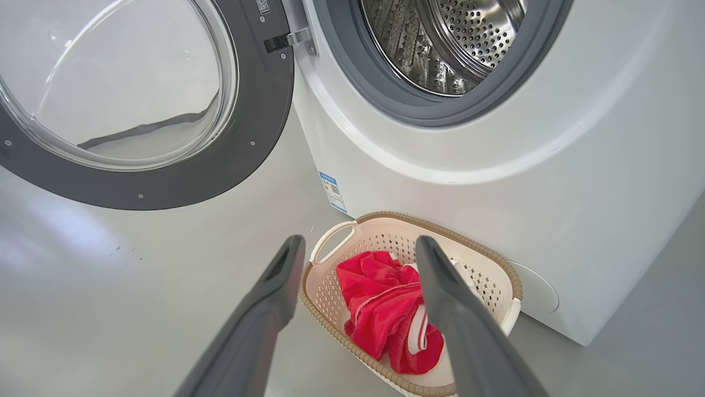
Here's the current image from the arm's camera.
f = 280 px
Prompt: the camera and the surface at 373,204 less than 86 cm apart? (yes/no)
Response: Yes.

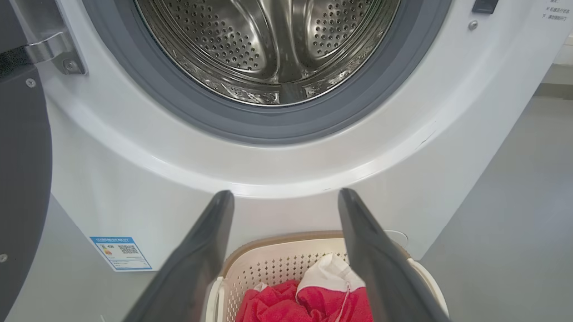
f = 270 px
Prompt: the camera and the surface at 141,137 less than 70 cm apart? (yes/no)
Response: Yes.

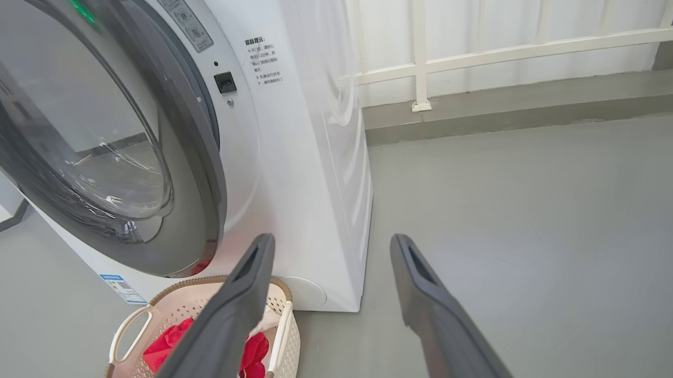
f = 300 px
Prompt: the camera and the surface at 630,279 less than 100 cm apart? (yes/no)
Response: Yes.

